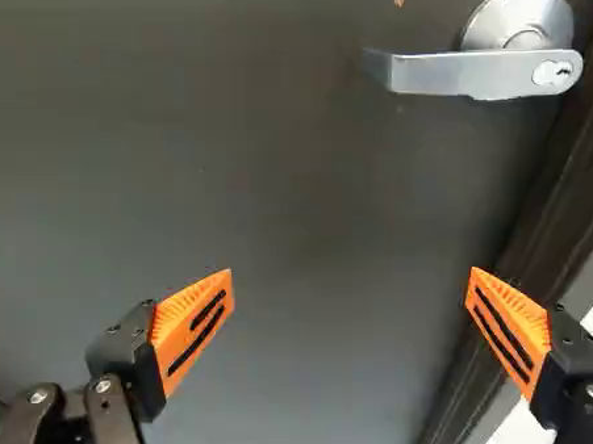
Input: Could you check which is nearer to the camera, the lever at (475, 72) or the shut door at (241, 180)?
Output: lever
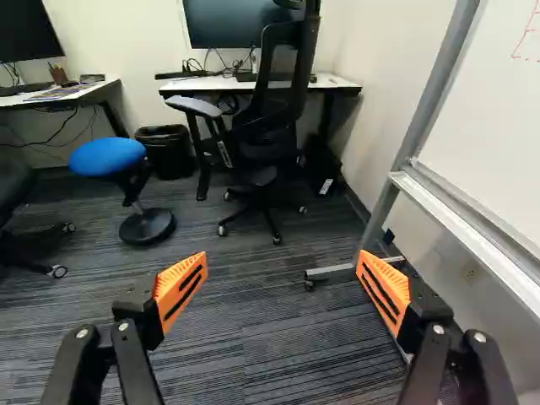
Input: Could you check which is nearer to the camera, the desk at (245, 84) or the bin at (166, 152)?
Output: desk
